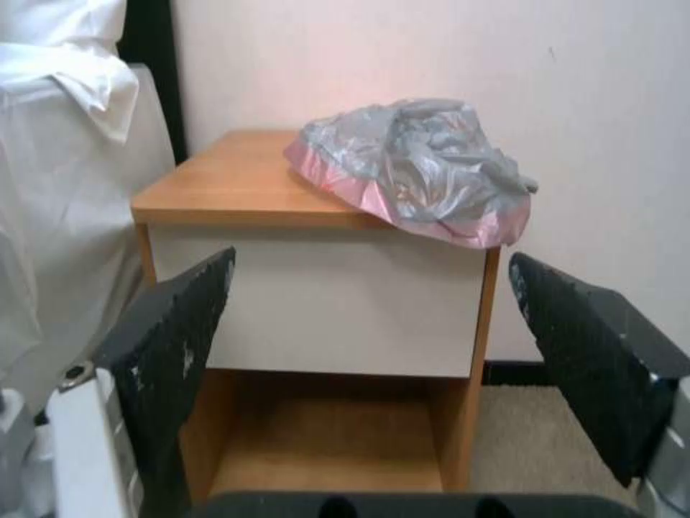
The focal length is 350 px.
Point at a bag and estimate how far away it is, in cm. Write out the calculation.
Position in the image: (417, 170)
Opposite edges: (330, 117), (529, 212)
Size in the image = sqrt((529 - 330)**2 + (212 - 117)**2) = 221 px
Real size ~ 21.8 cm
Depth = focal length * real size / size in the image = 350 * 21.8 / 221 = 34.5 cm
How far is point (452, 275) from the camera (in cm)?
37.2
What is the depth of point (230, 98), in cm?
64.2
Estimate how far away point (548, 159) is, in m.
0.64
